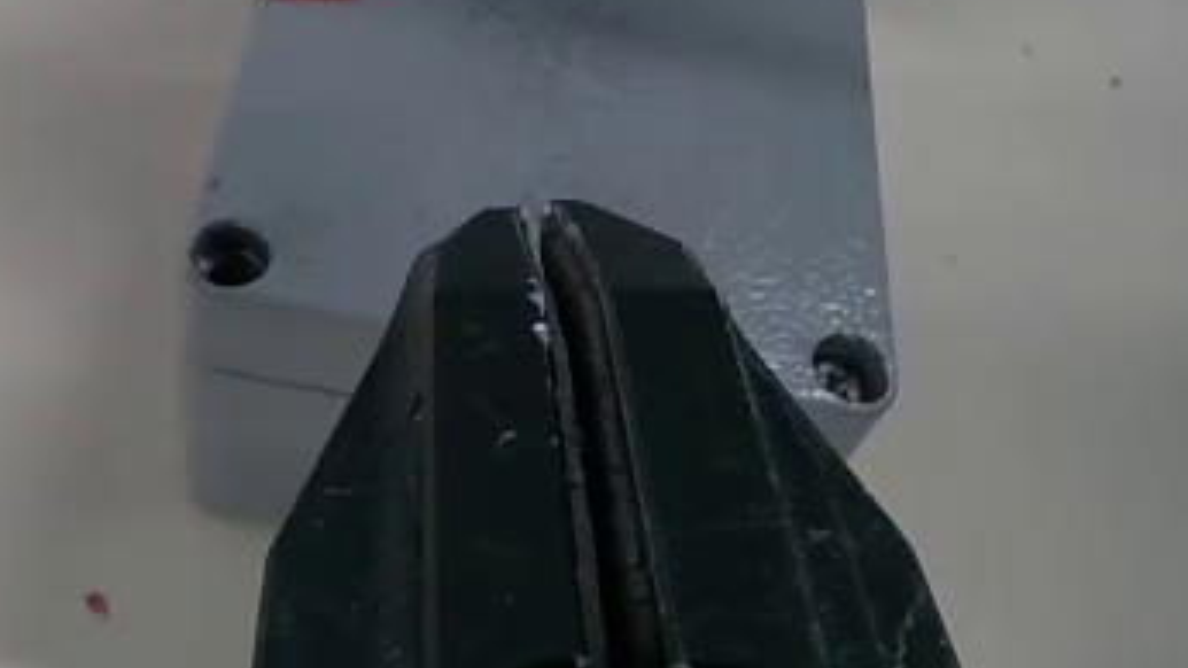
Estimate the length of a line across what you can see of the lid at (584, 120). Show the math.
Physical span ≈ 6.8 cm
Opposite edges: (234, 83), (871, 151)
Span in pixels = sqrt((871 - 234)^2 + (151 - 83)^2) = 641 px
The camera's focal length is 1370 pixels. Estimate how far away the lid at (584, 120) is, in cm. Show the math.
Distance from the camera = focal length * physical span / span in pixels = 1370 * 6.8 / 641 = 14.5 cm
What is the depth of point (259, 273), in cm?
12.6
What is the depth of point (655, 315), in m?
0.074
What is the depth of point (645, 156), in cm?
14.0
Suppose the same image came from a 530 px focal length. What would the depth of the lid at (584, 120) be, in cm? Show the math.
Distance from the camera = focal length * physical span / span in pixels = 530 * 6.8 / 641 = 5.6 cm
